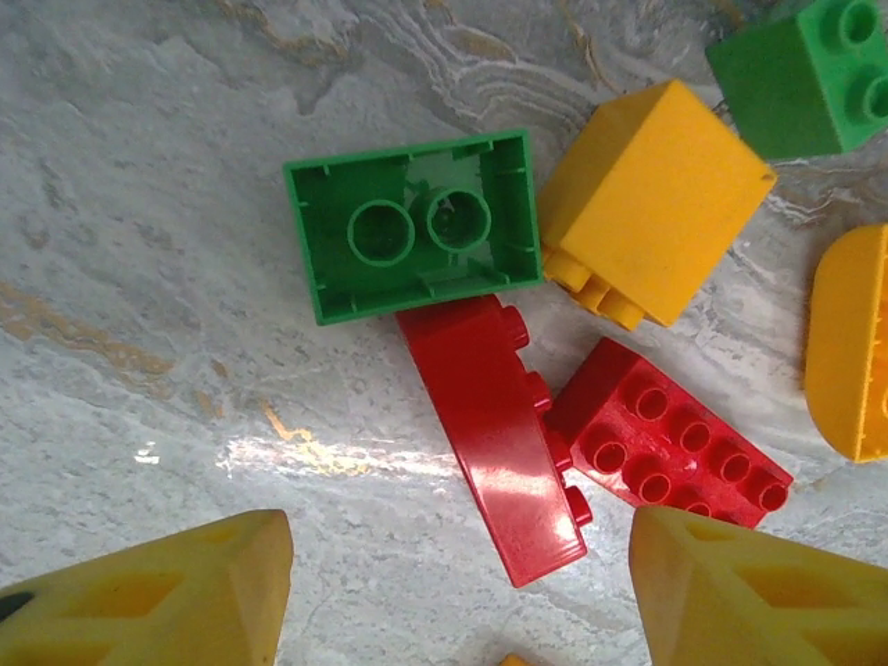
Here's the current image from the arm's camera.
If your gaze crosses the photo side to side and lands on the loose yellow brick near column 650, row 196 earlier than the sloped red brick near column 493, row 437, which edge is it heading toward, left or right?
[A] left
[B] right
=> [A] left
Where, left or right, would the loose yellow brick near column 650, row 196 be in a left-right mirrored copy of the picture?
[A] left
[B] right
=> [A] left
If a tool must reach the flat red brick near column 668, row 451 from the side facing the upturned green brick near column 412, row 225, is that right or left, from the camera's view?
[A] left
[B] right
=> [A] left
